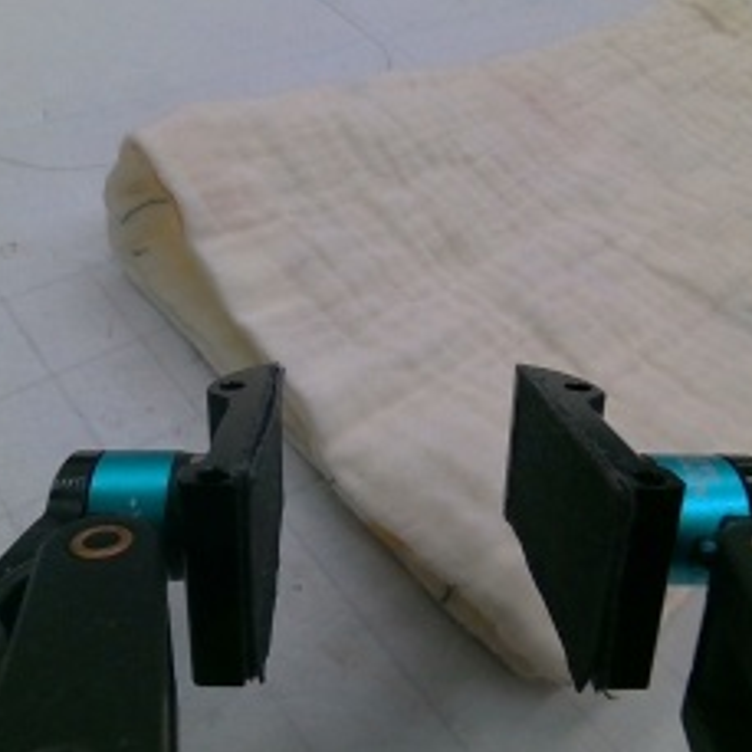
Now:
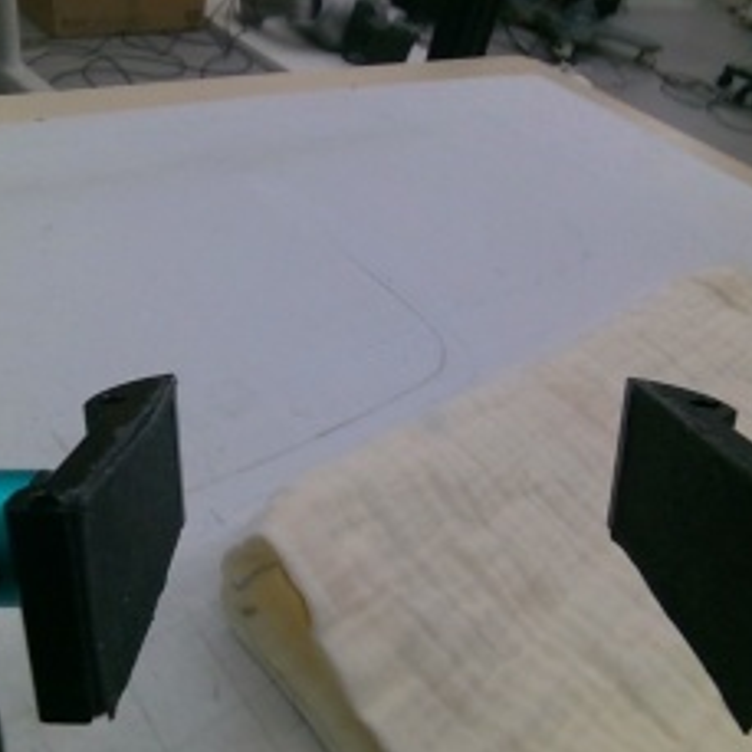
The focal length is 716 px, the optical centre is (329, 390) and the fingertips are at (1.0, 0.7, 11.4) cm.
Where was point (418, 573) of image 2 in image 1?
[319, 211]
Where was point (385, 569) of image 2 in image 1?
[279, 200]
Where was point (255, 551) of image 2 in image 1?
[138, 177]
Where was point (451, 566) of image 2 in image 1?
[358, 212]
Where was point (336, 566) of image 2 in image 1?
[218, 179]
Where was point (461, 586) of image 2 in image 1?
[368, 230]
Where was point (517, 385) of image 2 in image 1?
[459, 72]
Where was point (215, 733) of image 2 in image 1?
[105, 361]
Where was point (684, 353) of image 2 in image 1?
[657, 64]
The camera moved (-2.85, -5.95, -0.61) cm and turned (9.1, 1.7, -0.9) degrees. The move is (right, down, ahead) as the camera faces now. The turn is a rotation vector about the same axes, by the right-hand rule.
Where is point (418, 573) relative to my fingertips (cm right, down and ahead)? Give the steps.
Match in image 1: (319, 211)
Lens distortion: small
Corrected for the turn = (319, 211) rotated by (-9.1, -1.7, 0.9) degrees = (300, 328)
Parallax in y = 328 - 573 = -245 px
Pixels from centre = 328 - 390 = -62 px
Depth = (focal length * move down - pixels from centre * move ahead) / parallax = (716 * (-5.95) - (-62) * (-0.61)) / (-245) = (-4260.2 - 37.82) / (-245) = -4298.02 / (-245) = 17.5 cm
Right of the camera = (x - centre x) * depth / focal length = (418 - 329) * 17.5 / 716 = 2.2 cm
Down from the camera = (y - centre y) * depth / focal length = (573 - 390) * 17.5 / 716 = 4.5 cm
Offset = (right, down, depth) - fingertips = (2.2, 4.5, 17.5) - (1.0, 0.7, 11.4) = (1.2, 3.8, 6.1) cm
If I closed now, would that point be between the fingertips? no
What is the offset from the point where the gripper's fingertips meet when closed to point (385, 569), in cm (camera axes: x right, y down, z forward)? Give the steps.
Match in image 1: (279, 200)
Lens distortion: small
Corrected for the turn = (279, 200) rotated by (-9.1, -1.7, 0.9) degrees = (261, 317)
Parallax in y = 317 - 569 = -252 px
Pixels from centre = 317 - 390 = -73 px
Depth = (focal length * move down - pixels from centre * move ahead) / parallax = (716 * (-5.95) - (-73) * (-0.61)) / (-252) = (-4260.2 - 44.53) / (-252) = -4304.73 / (-252) = 17.1 cm
Right of the camera = (x - centre x) * depth / focal length = (385 - 329) * 17.1 / 716 = 1.3 cm
Down from the camera = (y - centre y) * depth / focal length = (569 - 390) * 17.1 / 716 = 4.3 cm
Offset = (right, down, depth) - fingertips = (1.3, 4.3, 17.1) - (1.0, 0.7, 11.4) = (0.3, 3.6, 5.7) cm
If I closed now, would that point be between the fingertips? no
